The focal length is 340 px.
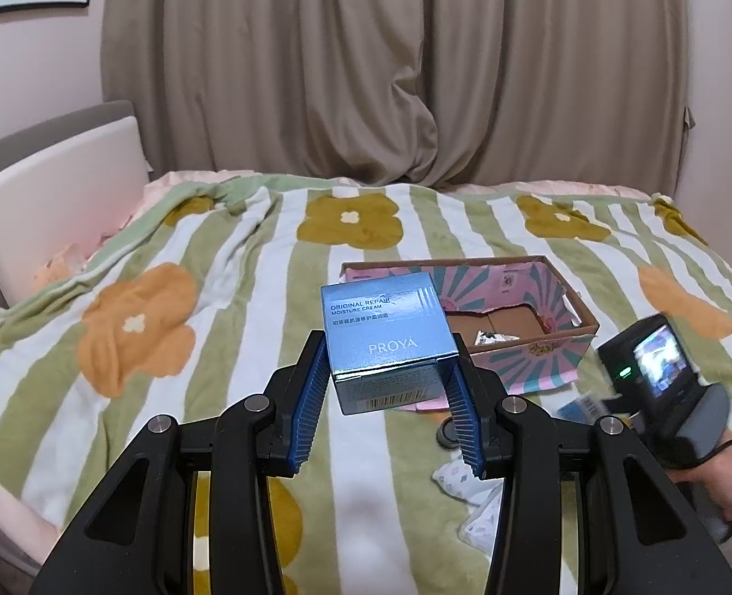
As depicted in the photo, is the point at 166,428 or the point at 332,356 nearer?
the point at 166,428

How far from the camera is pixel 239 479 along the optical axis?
6.2cm

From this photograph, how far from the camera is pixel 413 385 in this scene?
0.114 metres

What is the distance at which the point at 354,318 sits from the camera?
0.121 meters

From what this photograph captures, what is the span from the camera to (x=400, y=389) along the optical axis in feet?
0.377

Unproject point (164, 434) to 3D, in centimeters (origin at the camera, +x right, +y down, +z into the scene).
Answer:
(-5.4, 3.7, 7.2)

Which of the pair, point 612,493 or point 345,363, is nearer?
point 612,493

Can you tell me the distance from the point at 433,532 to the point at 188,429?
323 mm

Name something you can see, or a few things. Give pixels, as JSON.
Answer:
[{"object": "pink carton", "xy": [581, 323]}, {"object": "bed", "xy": [222, 316]}]

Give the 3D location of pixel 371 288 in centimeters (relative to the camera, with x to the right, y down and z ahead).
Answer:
(0.2, -0.3, 13.0)

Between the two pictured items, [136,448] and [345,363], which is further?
[345,363]

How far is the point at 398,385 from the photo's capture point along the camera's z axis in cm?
11.3

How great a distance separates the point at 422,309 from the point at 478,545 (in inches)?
11.95

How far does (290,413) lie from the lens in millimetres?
84

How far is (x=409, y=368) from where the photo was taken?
0.107m

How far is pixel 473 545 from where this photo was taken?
26.3 centimetres

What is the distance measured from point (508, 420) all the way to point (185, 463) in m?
0.087
